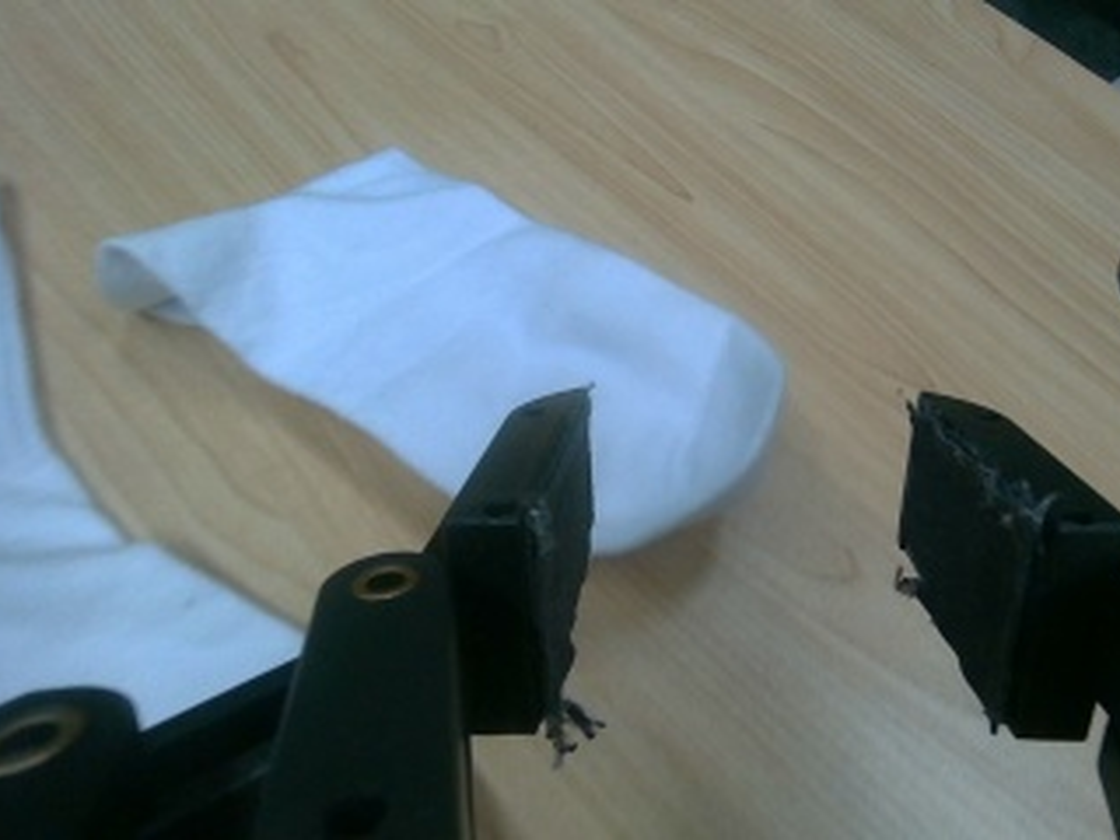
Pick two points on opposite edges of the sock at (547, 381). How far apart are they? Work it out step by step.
Physical span ≈ 14.9 cm
Endpoints: (211, 213), (741, 478)
Apparent span = √((741 - 211)² + (478 - 213)²) = 593 px
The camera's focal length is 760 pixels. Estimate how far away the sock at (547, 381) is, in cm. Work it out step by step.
Depth = focal length · physical span / apparent span = 760 · 14.9 / 593 = 19.1 cm
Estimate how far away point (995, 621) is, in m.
0.077
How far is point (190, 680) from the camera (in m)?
0.157
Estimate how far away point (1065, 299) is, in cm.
25.4
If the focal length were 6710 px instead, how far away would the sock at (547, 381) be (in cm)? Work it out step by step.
Depth = focal length · physical span / apparent span = 6710 · 14.9 / 593 = 168.6 cm
